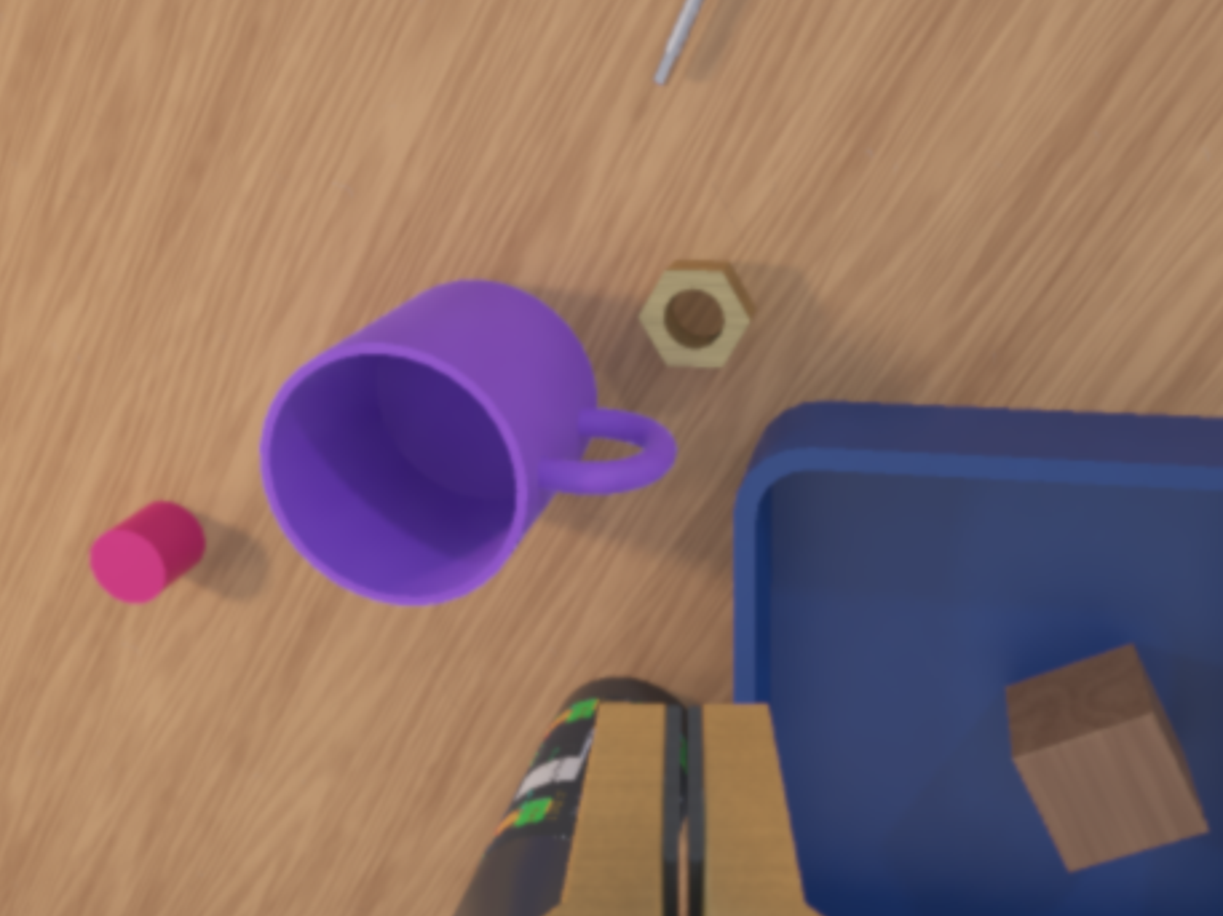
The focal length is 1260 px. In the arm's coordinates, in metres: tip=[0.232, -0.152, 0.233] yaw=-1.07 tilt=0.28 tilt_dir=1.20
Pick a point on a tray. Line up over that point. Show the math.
Tray: pixel (1012, 595)
Going straight down, the gripper lands at: (848, 252)
Offset right in the image ≈ 0.063 m
Offset up in the image ≈ -0.118 m
Image right, in the arm's axes = (cos(yaw), sin(yaw)) = (cos(-1.07), sin(-1.07)) = (0.480, -0.877)
Image up, in the arm's axes = (-sin(yaw), cos(yaw)) = (0.877, 0.480)
Move = offset right × image right + offset up × image up = 0.063 × (0.480, -0.877) + (-0.118) × (0.877, 0.480) = (-0.073, -0.112) m
Target = tip + move = (0.232, -0.152) + (-0.073, -0.112) = (0.159, -0.264) m
Length of the move = √((-0.073)² + (-0.112)²) = 0.134 m
Lined up before moving (within 0.02 m)? 0.134 ≥ 0.02, so no
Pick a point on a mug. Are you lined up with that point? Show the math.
Mug: pixel (429, 453)
Going straight down, the gripper lands at: (848, 252)
Offset right in the image ≈ -0.148 m
Offset up in the image ≈ -0.081 m
Image right, in the arm's axes = (cos(yaw), sin(yaw)) = (cos(-1.07), sin(-1.07)) = (0.480, -0.877)
Image up, in the arm's axes = (-sin(yaw), cos(yaw)) = (0.877, 0.480)
Move = offset right × image right + offset up × image up = -0.148 × (0.480, -0.877) + (-0.081) × (0.877, 0.480) = (-0.142, 0.091) m
Target = tip + move = (0.232, -0.152) + (-0.142, 0.091) = (0.090, -0.061) m
Length of the move = √((-0.142)² + 0.091²) = 0.169 m
Lined up (within 0.02 m)? 0.169 ≥ 0.02, so no
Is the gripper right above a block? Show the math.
Block: pixel (1101, 759)
Going straight down, the gripper lands at: (848, 252)
Offset right in the image ≈ 0.091 m
Offset up in the image ≈ -0.149 m
Image right, in the arm's axes = (cos(yaw), sin(yaw)) = (cos(-1.07), sin(-1.07)) = (0.480, -0.877)
Image up, in the arm's axes = (-sin(yaw), cos(yaw)) = (0.877, 0.480)
Move = offset right × image right + offset up × image up = 0.091 × (0.480, -0.877) + (-0.149) × (0.877, 0.480) = (-0.087, -0.151) m
Target = tip + move = (0.232, -0.152) + (-0.087, -0.151) = (0.145, -0.303) m
Length of the move = √((-0.087)² + (-0.151)²) = 0.174 m
Lined up (within 0.02 m)? 0.174 ≥ 0.02, so no
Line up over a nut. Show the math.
Nut: pixel (691, 344)
Going straight down, the gripper lands at: (848, 252)
Offset right in the image ≈ -0.050 m
Offset up in the image ≈ -0.031 m
Image right, in the arm's axes = (cos(yaw), sin(yaw)) = (cos(-1.07), sin(-1.07)) = (0.480, -0.877)
Image up, in the arm's axes = (-sin(yaw), cos(yaw)) = (0.877, 0.480)
Move = offset right × image right + offset up × image up = -0.050 × (0.480, -0.877) + (-0.031) × (0.877, 0.480) = (-0.051, 0.029) m
Target = tip + move = (0.232, -0.152) + (-0.051, 0.029) = (0.181, -0.123) m
Length of the move = √((-0.051)² + 0.029²) = 0.059 m
Lined up before moving (within 0.02 m)? 0.059 ≥ 0.02, so no
